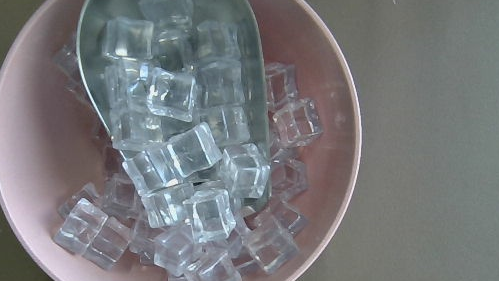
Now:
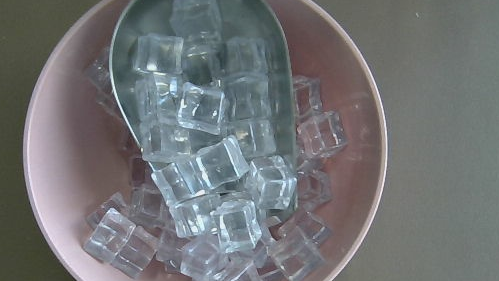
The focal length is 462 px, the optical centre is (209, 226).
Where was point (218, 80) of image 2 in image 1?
[190, 66]
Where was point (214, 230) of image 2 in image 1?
[188, 220]
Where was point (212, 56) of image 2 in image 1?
[183, 41]
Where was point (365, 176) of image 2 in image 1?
[340, 164]
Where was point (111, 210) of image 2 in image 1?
[82, 200]
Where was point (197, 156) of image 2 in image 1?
[168, 144]
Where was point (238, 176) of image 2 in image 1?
[210, 164]
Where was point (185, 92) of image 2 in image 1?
[155, 77]
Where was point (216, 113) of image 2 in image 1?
[187, 99]
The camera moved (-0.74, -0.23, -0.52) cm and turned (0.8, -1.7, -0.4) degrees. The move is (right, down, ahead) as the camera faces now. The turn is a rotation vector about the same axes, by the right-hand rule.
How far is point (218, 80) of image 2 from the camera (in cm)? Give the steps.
In image 1: (190, 66)
Lens distortion: small
With the camera's turn undone = (190, 66) rotated by (-0.8, 1.7, 0.4) degrees = (205, 73)
Parallax in x = 205 - 218 = -13 px
Pixels from centre = 205 - 209 = -4 px
Depth = (focal length * move right - pixels from centre * move ahead) / parallax = (462 * (-0.74) - (-4) * (-0.52)) / (-13) = (-341.88 - 2.08) / (-13) = -343.96 / (-13) = 26.5 cm
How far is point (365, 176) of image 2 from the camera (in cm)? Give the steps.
In image 1: (340, 164)
Lens distortion: small
With the camera's turn undone = (340, 164) rotated by (-0.8, 1.7, 0.4) degrees = (355, 171)
Parallax in x = 355 - 365 = -10 px
Pixels from centre = 355 - 209 = 146 px
Depth = (focal length * move right - pixels from centre * move ahead) / parallax = (462 * (-0.74) - 146 * (-0.52)) / (-10) = (-341.88 - (-75.92)) / (-10) = -265.96 / (-10) = 26.6 cm
